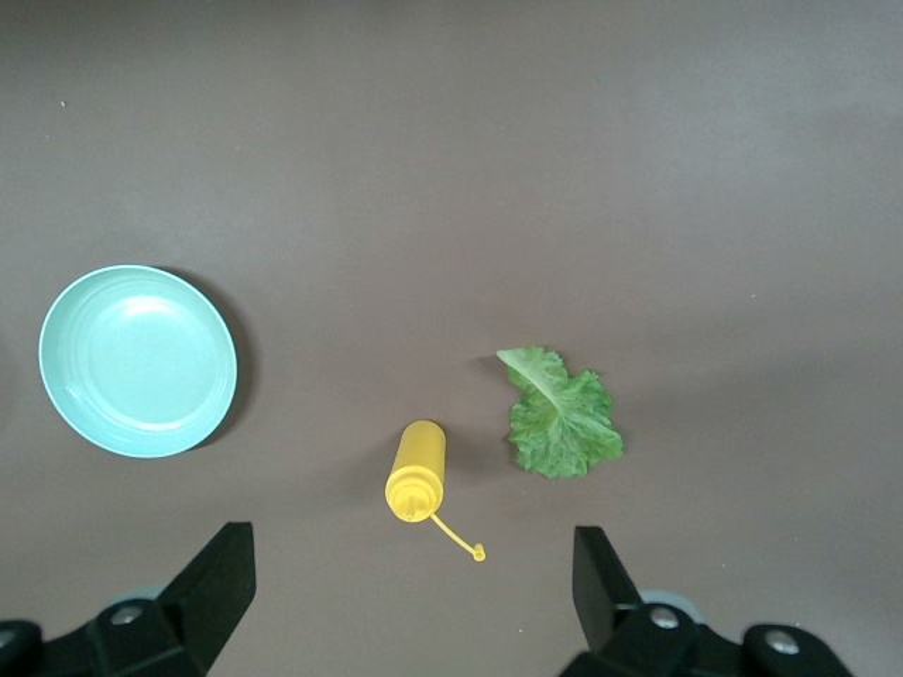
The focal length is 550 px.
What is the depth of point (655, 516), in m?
0.602
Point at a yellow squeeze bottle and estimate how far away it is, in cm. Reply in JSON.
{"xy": [418, 471], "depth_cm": 45.1}
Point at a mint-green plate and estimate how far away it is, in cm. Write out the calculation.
Location: (136, 351)
Endpoints: (65, 289), (209, 433)
Span in pixels = √((209 - 65)² + (433 - 289)²) = 204 px
Actual span ≈ 19.9 cm
Distance from the camera = focal length × actual span / span in pixels = 550 × 19.9 / 204 = 53.7 cm
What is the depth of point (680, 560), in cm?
61.1
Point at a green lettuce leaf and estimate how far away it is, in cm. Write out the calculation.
Location: (562, 433)
Endpoints: (509, 417), (611, 402)
Span in pixels = √((611 - 509)² + (417 - 402)²) = 103 px
Actual span ≈ 10.9 cm
Distance from the camera = focal length × actual span / span in pixels = 550 × 10.9 / 103 = 58.2 cm
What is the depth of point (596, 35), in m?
0.522
